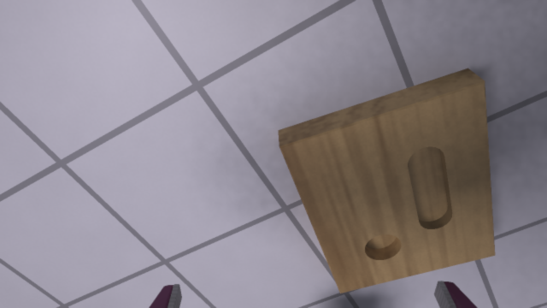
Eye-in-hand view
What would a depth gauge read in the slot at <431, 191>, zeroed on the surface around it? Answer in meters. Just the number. 0.004
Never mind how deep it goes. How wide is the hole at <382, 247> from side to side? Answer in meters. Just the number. 0.014
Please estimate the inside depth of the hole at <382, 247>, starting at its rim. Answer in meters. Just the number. 0.006
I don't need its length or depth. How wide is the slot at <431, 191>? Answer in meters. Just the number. 0.012
